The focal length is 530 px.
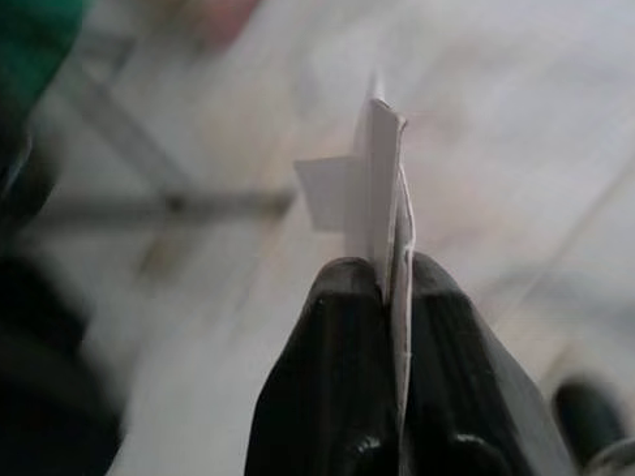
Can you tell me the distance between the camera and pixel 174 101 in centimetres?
86.0

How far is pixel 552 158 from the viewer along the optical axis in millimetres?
630

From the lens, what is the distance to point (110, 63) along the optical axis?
908mm

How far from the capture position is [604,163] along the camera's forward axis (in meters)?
0.61

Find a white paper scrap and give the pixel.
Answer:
(365, 184)

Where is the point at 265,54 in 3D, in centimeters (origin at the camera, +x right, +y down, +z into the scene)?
(-8.0, -28.3, 81.4)

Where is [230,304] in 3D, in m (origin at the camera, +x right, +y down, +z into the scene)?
(-0.132, 0.101, 0.803)

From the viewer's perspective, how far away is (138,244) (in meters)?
0.86

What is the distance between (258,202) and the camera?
2.619ft

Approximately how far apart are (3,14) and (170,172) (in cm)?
35.2

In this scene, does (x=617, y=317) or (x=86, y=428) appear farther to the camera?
(x=86, y=428)

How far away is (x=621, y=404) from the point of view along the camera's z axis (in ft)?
1.88

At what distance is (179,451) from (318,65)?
2.050ft

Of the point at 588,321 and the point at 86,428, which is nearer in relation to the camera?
the point at 588,321

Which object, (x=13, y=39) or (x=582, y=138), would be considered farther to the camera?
(x=13, y=39)

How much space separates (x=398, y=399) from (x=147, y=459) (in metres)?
0.88

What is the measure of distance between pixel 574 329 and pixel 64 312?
768mm

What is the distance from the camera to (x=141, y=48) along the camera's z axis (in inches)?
34.89
